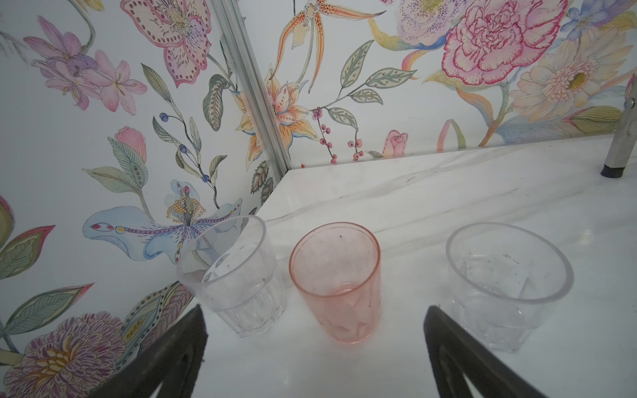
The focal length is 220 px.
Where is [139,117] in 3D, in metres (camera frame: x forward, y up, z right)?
(0.297, 0.094, -0.233)

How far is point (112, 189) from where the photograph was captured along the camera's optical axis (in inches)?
10.50

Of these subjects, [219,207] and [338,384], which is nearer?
[338,384]

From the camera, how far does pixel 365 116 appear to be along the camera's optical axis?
1.566ft

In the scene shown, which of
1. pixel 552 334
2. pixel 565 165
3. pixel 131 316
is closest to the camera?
pixel 552 334

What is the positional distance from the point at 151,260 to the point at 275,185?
32.2 cm

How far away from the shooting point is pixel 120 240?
27.2 cm

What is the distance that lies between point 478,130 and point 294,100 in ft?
1.233

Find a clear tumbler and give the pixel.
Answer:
[237,275]

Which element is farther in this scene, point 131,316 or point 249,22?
point 249,22

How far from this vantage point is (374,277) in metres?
0.156

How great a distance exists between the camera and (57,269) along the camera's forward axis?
0.223 m

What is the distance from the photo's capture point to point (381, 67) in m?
0.425

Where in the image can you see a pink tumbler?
(339, 282)

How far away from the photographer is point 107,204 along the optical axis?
0.263m

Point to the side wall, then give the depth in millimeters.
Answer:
(86, 165), 246 millimeters

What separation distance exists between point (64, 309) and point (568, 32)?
725 millimetres

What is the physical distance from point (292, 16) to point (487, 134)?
425 mm

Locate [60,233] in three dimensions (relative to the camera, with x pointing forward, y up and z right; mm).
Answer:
(226, -39, -258)

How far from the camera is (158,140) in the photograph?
1.045ft
